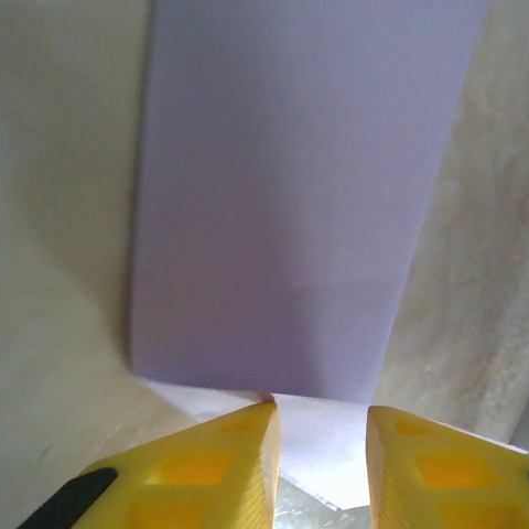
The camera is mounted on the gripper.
The sideways correction needed to align the end effector with the pale lavender paper at pixel (x=299, y=118) is 0.5 centimetres to the left.
In the wrist camera frame, the gripper points at the pale lavender paper at pixel (x=299, y=118) by going up.
The forward offset of the pale lavender paper at pixel (x=299, y=118) from the gripper's fingertips along the gripper's pointing direction is 2.6 centimetres.
